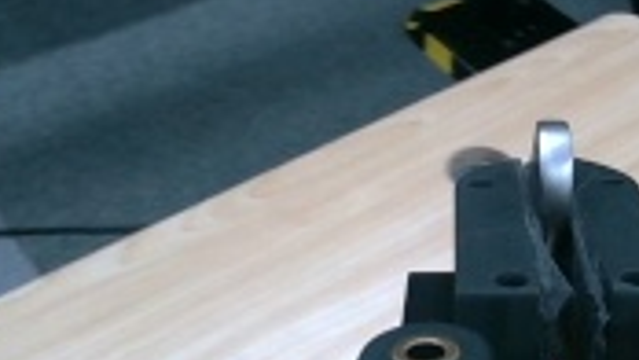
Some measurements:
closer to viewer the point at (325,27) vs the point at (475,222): the point at (475,222)
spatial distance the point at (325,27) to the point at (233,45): 0.21 m
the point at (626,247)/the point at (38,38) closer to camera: the point at (626,247)
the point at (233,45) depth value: 1.85 m
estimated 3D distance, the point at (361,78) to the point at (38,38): 0.70 m
